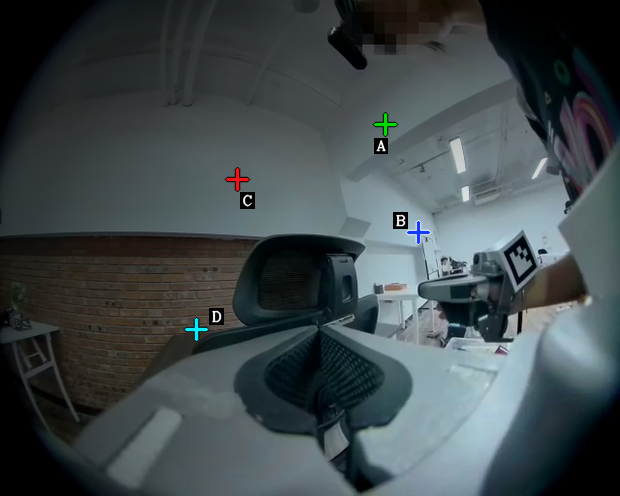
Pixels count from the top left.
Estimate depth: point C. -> 104.6 centimetres or so.
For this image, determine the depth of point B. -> It's 322.4 centimetres away.
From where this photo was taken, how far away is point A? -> Somewhere near 103.4 centimetres.
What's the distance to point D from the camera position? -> It's about 79.1 centimetres away.
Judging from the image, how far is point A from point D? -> Approximately 232.1 centimetres.
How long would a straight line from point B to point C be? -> That's roughly 395.1 centimetres.
